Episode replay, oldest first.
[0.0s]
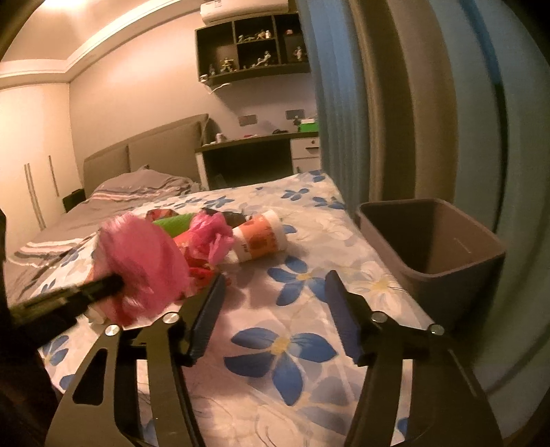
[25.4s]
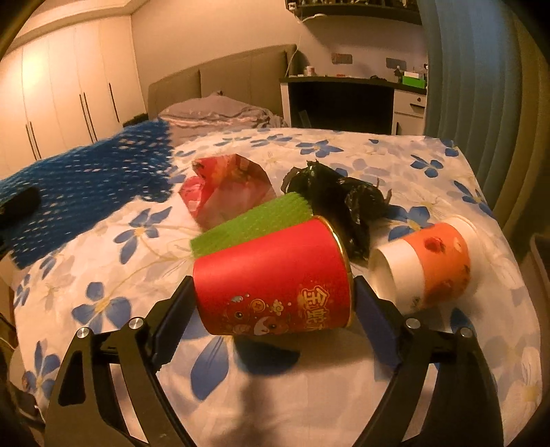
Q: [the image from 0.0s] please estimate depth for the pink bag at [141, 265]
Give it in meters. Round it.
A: 0.14 m
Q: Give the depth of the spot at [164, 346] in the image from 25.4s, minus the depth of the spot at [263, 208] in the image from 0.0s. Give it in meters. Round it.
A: -0.49 m
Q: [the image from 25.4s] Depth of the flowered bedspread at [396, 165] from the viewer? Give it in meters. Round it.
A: 0.34 m
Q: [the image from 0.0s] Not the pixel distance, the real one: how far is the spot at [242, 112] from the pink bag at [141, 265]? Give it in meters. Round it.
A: 2.09 m
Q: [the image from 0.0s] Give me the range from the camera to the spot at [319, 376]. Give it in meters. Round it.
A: 0.15 m
